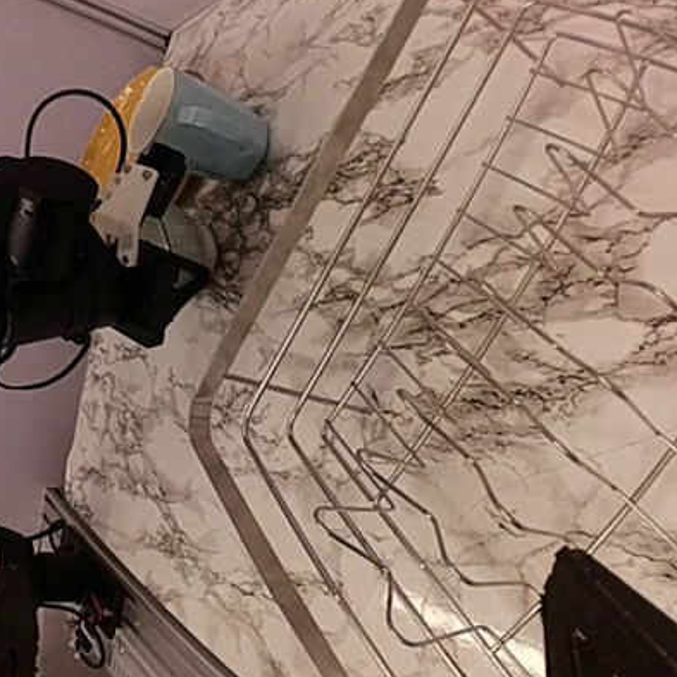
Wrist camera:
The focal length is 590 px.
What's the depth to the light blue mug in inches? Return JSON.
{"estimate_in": 18.0}

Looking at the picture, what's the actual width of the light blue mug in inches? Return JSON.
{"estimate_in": 2.8}

